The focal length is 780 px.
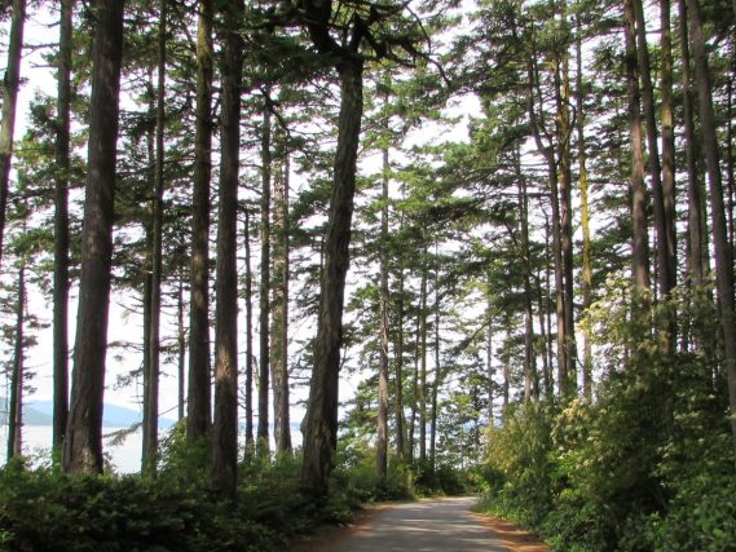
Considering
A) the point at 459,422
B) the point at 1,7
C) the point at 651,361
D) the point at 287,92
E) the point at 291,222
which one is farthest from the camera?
the point at 459,422

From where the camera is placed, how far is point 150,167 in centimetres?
2034

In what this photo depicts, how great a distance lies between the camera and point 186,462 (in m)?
14.1

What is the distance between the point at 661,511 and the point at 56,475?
7763 millimetres

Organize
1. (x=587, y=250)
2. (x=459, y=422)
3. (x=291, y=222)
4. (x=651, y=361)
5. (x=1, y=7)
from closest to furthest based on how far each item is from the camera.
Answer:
1. (x=651, y=361)
2. (x=1, y=7)
3. (x=587, y=250)
4. (x=291, y=222)
5. (x=459, y=422)

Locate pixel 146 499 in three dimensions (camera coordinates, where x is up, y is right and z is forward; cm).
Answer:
(-285, -281, 964)

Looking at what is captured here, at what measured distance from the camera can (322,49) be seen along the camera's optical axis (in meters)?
15.7

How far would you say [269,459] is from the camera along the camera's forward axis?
22.6 meters

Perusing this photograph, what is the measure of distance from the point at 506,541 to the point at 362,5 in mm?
10931

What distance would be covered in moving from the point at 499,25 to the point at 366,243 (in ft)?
43.9

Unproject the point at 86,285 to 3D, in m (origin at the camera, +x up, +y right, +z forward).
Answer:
(-0.14, -3.91, 10.81)

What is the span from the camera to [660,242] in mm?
13848

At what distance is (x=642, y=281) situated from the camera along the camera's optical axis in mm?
14248

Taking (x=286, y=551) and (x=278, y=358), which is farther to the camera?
(x=278, y=358)

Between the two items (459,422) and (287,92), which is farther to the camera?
(459,422)

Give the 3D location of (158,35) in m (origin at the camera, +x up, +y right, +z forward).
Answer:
(5.01, -4.42, 16.96)

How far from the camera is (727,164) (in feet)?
76.4

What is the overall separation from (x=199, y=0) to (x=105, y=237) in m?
4.98

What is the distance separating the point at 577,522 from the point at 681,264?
1988 cm

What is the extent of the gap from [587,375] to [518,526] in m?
6.83

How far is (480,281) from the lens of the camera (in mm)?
34438

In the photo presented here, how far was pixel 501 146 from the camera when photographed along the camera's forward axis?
24559 mm

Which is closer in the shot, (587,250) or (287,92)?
(287,92)
